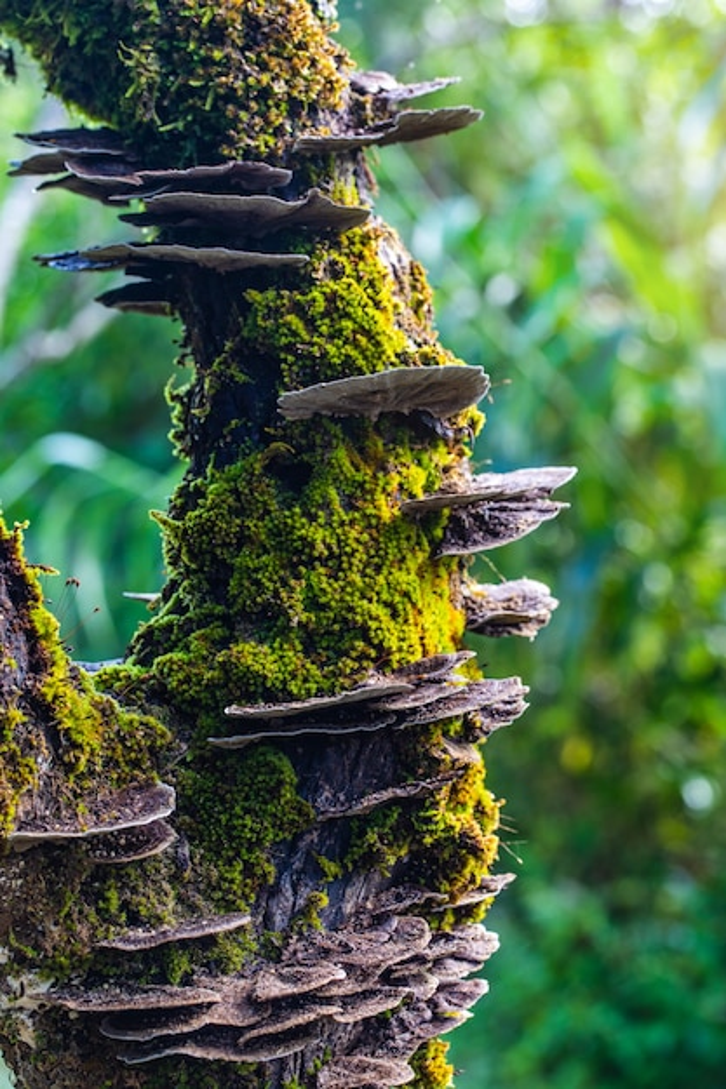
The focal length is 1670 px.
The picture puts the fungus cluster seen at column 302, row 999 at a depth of 0.46 m.
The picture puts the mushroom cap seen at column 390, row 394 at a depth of 0.50 m.
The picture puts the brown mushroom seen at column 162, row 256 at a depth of 0.50 m.
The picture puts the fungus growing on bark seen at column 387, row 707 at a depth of 0.48 m.
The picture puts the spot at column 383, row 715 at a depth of 0.49 m.
